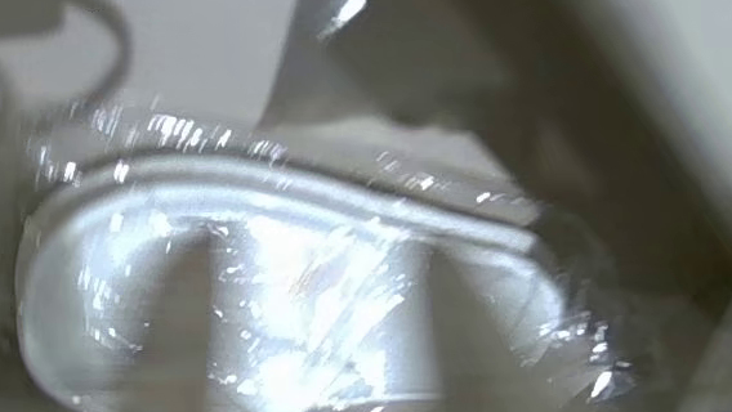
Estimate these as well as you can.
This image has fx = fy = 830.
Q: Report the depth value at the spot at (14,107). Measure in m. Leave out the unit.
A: 0.322
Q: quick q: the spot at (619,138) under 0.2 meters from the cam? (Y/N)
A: N.
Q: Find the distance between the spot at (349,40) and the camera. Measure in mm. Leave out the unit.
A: 363
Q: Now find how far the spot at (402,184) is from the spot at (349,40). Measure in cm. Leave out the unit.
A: 7.4
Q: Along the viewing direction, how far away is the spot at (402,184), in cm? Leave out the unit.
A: 39.8
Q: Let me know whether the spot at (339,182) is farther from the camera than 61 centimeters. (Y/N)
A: N.
